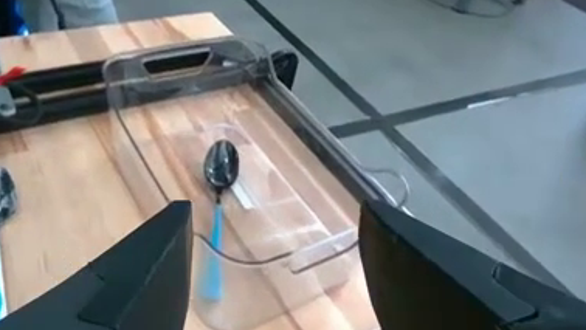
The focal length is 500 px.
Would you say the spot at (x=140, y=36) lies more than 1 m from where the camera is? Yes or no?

No.

